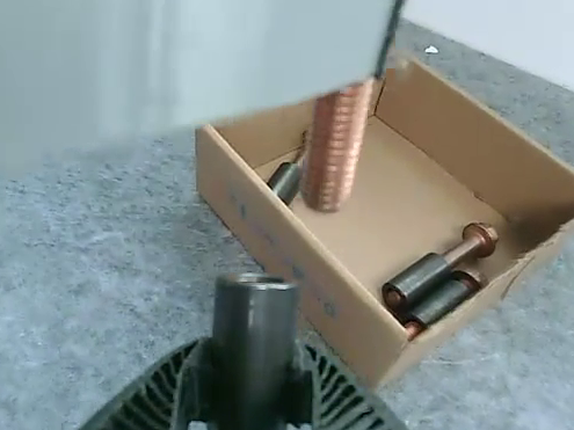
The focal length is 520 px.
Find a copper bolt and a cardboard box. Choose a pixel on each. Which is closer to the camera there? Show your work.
Copper bolt: at (478, 242), depth ~ 28.3 cm
Cardboard box: at (444, 166), depth ~ 33.2 cm
Comparison: 28.3 < 33.2
Closer: copper bolt
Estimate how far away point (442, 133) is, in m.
0.323
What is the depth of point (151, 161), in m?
0.316
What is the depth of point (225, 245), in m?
0.283
